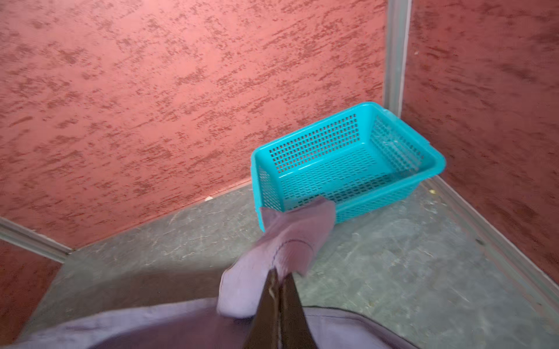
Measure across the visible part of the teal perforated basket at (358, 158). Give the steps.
Actual span ~ 36.0 cm
Opposite edges: (254, 198), (421, 136)
Apparent span = sqrt((421 - 254)**2 + (198 - 136)**2) = 178 px
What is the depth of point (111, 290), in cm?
53.8
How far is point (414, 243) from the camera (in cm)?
37.0
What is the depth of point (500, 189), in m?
0.344
